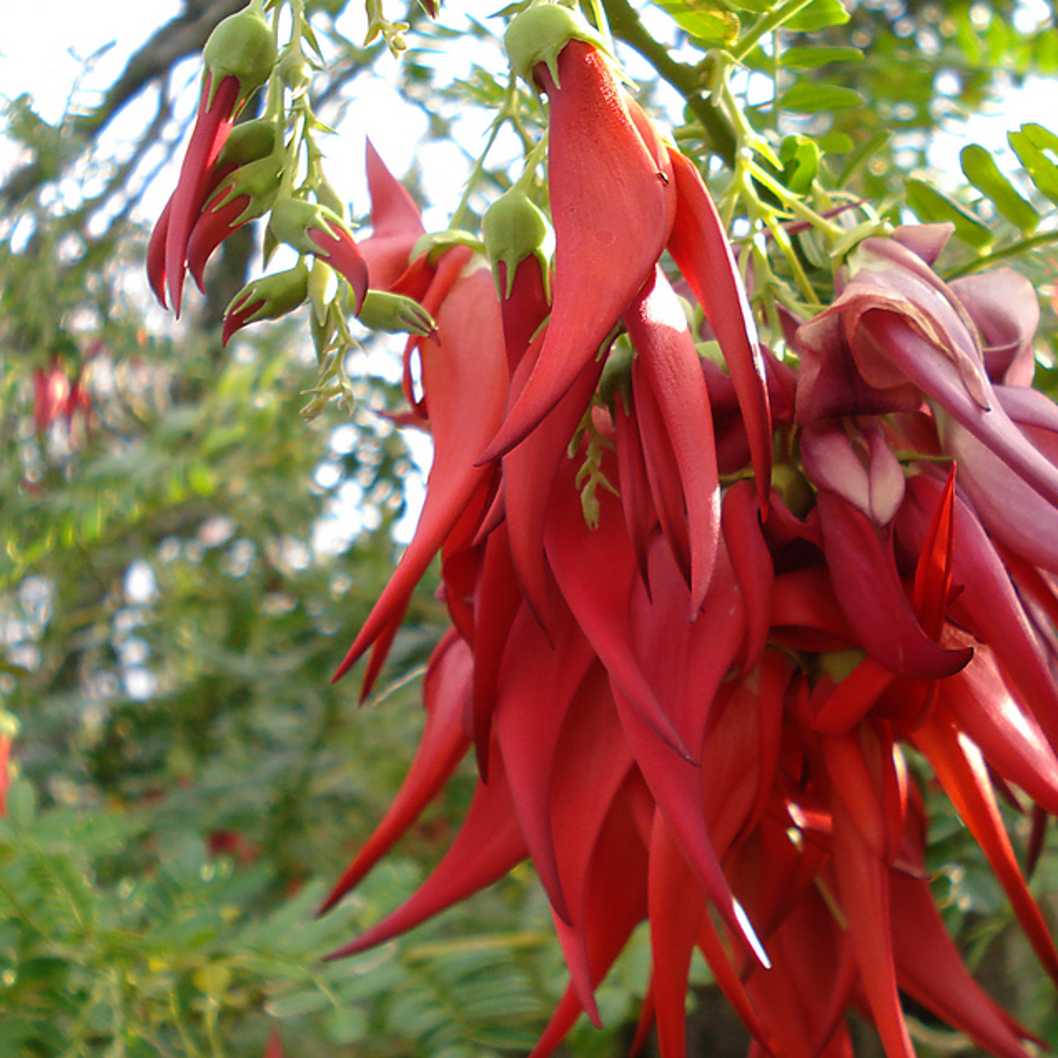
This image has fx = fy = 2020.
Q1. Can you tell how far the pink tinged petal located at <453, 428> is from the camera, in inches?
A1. 11.0

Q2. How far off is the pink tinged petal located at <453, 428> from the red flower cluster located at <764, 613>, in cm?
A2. 5.0

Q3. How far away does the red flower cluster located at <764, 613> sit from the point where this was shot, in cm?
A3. 27.5

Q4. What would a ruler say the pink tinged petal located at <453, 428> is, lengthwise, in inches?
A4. 2.3

